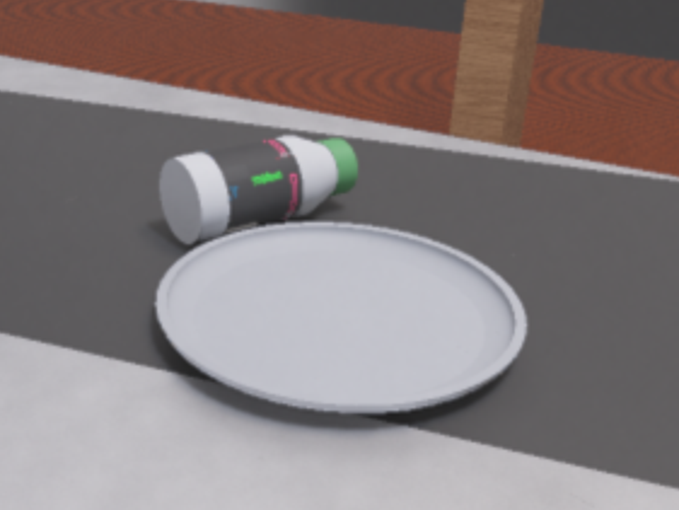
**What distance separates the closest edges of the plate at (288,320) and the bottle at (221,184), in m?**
0.007m

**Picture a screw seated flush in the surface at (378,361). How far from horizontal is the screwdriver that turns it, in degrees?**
90°

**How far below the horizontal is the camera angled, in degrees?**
26°

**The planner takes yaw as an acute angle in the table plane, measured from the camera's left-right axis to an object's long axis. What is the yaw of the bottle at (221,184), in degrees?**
38°

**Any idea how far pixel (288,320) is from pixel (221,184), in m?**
0.084m

